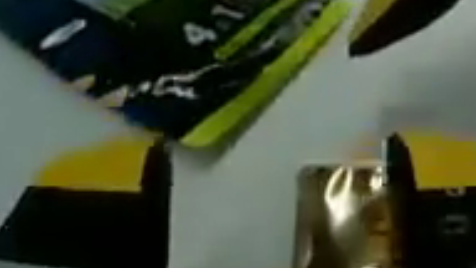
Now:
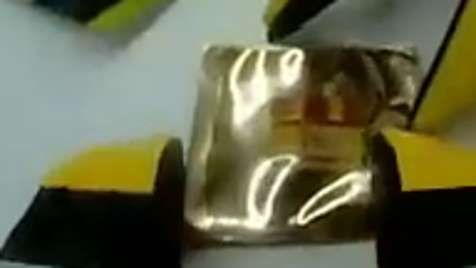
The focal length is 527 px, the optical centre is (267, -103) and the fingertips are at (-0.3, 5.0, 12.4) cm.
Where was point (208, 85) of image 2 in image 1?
[304, 200]
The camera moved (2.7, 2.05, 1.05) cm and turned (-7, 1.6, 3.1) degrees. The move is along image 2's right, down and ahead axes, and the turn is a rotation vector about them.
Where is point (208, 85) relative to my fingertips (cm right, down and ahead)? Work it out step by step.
Match in image 1: (304, 200)
Lens distortion: too large to triangulate
Depth by eye ≈ 13.8 cm
Right of the camera ≈ -1.6 cm
Down from the camera ≈ 5.2 cm
From the fingertips = (right, down, depth) - fingertips = (-1.6, 5.2, 13.8) - (-0.3, 5.0, 12.4) = (-1.3, 0.2, 1.4) cm
Between the fingers? maybe
